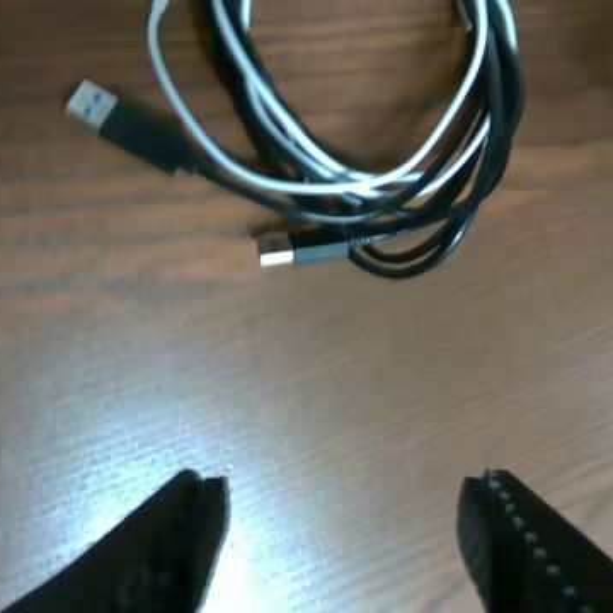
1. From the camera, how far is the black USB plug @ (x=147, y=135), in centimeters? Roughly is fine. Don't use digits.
Nineteen centimetres
